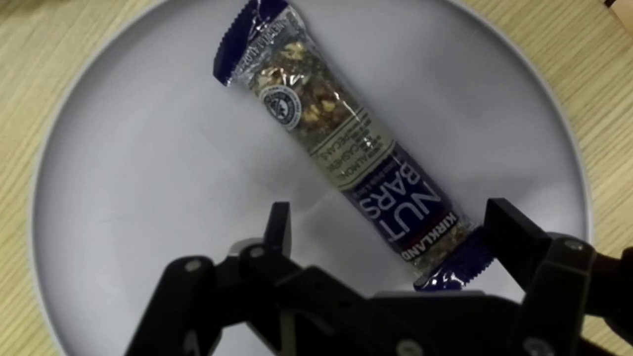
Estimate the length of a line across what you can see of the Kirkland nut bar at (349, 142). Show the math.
True span ≈ 16.0 cm
Endpoints: (234, 21), (475, 275)
Span in pixels = √((475 - 234)² + (275 - 21)²) = 350 px
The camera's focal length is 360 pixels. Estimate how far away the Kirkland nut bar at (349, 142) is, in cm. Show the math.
Distance from the camera = focal length × true span / span in pixels = 360 × 16.0 / 350 = 16.5 cm
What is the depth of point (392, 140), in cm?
16.3
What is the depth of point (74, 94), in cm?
16.1
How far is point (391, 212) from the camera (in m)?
0.16
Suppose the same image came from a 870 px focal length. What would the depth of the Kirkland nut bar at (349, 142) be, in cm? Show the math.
Distance from the camera = focal length × true span / span in pixels = 870 × 16.0 / 350 = 39.8 cm
